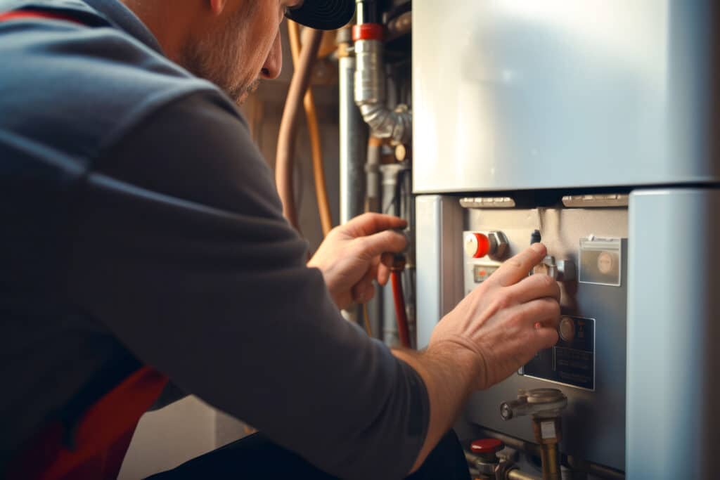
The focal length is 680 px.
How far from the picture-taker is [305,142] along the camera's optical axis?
5.51ft

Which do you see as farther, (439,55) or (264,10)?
(439,55)

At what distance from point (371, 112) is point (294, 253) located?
0.70m

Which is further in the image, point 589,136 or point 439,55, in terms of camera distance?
point 439,55

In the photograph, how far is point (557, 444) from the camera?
86 cm

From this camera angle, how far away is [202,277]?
509 millimetres

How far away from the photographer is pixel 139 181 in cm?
49

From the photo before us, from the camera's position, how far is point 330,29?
3.49 feet

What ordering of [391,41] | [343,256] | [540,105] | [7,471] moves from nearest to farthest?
1. [7,471]
2. [540,105]
3. [343,256]
4. [391,41]

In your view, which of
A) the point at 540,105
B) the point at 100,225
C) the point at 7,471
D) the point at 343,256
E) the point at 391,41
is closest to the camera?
the point at 100,225

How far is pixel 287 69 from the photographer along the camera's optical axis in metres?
1.56

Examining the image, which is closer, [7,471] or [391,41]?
[7,471]

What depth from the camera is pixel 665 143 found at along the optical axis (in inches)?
28.0

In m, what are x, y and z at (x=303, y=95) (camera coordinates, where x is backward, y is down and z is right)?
(-1.37, -0.29, -0.11)

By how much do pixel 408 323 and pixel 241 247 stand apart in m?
0.82

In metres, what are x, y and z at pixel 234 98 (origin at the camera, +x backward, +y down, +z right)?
(-0.90, -0.19, -0.17)

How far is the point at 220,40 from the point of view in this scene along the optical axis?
79 cm

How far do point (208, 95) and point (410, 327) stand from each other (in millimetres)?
924

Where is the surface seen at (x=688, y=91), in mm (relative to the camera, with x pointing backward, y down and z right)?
(-700, -154, 339)

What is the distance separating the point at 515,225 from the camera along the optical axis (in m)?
0.94

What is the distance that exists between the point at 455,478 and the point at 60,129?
0.62 m

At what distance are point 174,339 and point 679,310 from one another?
1.71 ft

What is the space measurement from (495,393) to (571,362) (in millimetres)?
152
